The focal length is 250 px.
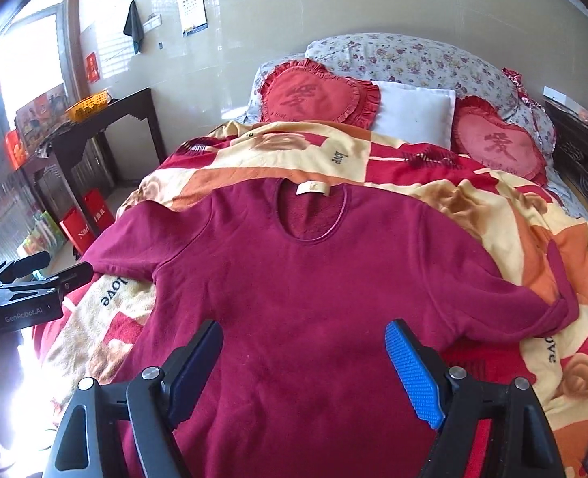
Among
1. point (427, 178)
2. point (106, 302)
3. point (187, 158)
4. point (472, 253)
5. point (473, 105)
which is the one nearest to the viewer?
point (472, 253)

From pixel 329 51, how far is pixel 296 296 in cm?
93.8

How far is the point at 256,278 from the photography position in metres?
0.292

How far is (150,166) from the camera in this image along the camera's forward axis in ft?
5.884

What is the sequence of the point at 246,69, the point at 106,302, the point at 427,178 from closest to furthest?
the point at 106,302 → the point at 427,178 → the point at 246,69

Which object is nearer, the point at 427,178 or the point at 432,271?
the point at 432,271

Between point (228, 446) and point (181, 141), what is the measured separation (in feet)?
6.101

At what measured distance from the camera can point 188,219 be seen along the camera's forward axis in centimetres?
37.7

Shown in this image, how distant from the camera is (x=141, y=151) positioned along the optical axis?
1705 mm

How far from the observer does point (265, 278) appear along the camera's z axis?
28.9 cm

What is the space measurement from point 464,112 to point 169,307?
1012 mm

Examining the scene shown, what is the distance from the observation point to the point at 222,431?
17.0 centimetres

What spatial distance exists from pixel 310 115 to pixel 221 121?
0.942 meters

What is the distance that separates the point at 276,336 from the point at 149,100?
6.118ft

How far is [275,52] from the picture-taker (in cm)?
103.6

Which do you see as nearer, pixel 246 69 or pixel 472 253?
pixel 472 253

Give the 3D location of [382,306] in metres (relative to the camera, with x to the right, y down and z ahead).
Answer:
(0.090, 0.069, 0.238)

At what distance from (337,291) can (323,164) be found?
0.243 meters

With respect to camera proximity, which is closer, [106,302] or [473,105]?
[106,302]

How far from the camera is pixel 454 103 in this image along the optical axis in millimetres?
645

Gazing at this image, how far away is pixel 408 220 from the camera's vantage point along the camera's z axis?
289mm

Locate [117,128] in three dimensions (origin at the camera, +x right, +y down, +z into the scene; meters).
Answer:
(-1.510, -0.972, 1.584)

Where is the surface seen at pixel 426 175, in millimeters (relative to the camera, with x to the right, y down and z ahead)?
(232, -116, 387)
